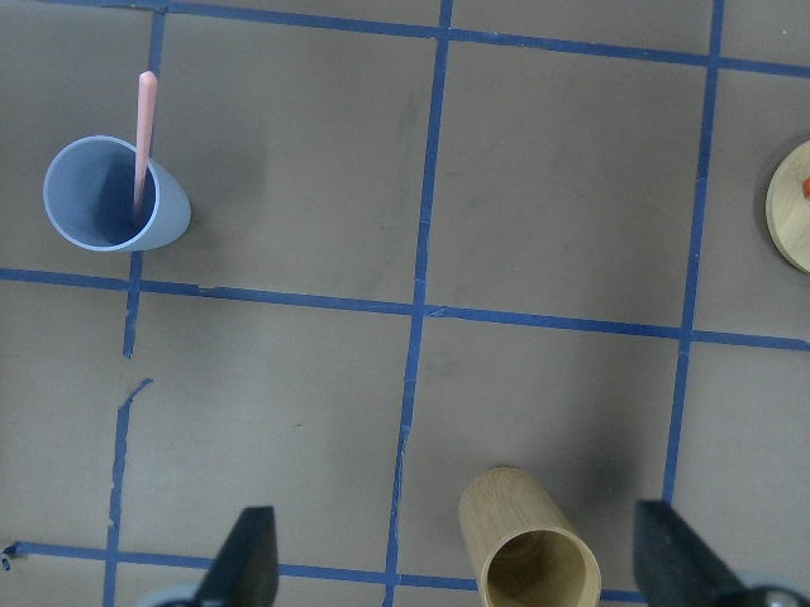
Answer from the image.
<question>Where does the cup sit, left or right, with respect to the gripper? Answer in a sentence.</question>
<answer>Relative to the end effector, the cup falls on the left.</answer>
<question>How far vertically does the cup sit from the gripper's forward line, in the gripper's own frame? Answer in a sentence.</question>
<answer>Relative to where the jaws point in the wrist view, the cup is 4.6 inches up.</answer>
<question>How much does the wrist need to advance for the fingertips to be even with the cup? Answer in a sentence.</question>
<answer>Along where the gripper points, the separation between its tips and the cup is 13.1 inches.</answer>
